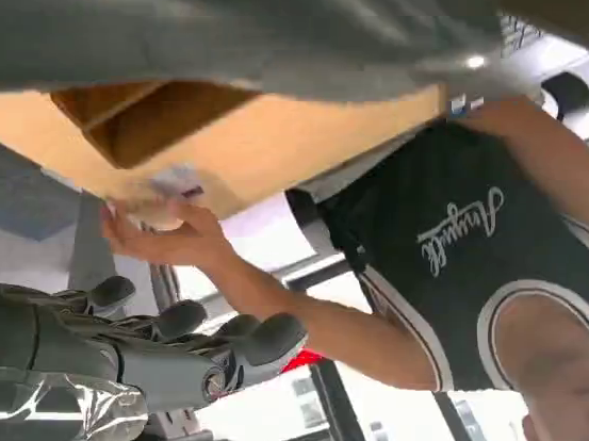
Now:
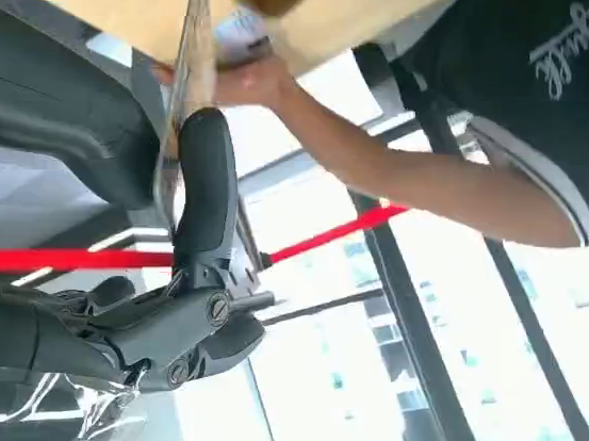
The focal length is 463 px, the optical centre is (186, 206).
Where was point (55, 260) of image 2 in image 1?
out of view
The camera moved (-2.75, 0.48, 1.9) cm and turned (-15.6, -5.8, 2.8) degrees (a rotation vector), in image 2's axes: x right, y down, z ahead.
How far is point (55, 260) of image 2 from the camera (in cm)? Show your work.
Same point in image 1: out of view, so can't triangulate
Depth by eye ≈ 97.6 cm
